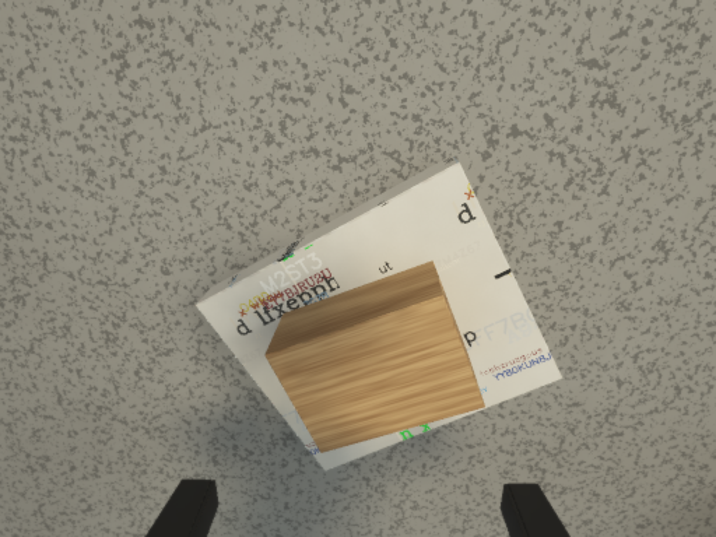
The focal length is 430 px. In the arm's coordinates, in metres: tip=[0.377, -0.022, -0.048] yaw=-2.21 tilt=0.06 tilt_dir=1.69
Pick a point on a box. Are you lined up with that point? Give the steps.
Box: at (372, 253)
Spot straight below the gripper: (365, 385)
Gap right in the image ≈ 0.002 m
Gap up in the image ≈ 0.041 m
Image right, in the arm's axes = (cos(yaw), sin(yaw)) = (cos(-2.21), sin(-2.21)) = (-0.597, -0.803)
Image up, in the arm's axes = (-sin(yaw), cos(yaw)) = (0.803, -0.597)
Move = gap right × image right + gap up × image up = 0.002 × (-0.597, -0.803) + 0.041 × (0.803, -0.597) = (0.032, -0.026) m
New position = tip + move = (0.377, -0.022) + (0.032, -0.026) = (0.409, -0.048) m
Distance to move = √(0.032² + (-0.026)²) = 0.041 m
Lined up (within 0.02 m)? 0.041 ≥ 0.02, so no
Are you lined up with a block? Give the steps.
Block: at (375, 360)
Spot straight below the gripper: (365, 385)
Gap right in the image ≈ 0.004 m
Gap up in the image ≈ 0.012 m
Image right, in the arm's axes = (cos(yaw), sin(yaw)) = (cos(-2.21), sin(-2.21)) = (-0.597, -0.803)
Image up, in the arm's axes = (-sin(yaw), cos(yaw)) = (0.803, -0.597)
Move = gap right × image right + gap up × image up = 0.004 × (-0.597, -0.803) + 0.012 × (0.803, -0.597) = (0.007, -0.010) m
New position = tip + move = (0.377, -0.022) + (0.007, -0.010) = (0.384, -0.032) m
Distance to move = √(0.007² + (-0.010)²) = 0.012 m
Lined up (within 0.02 m)? 0.012 < 0.02, so yes
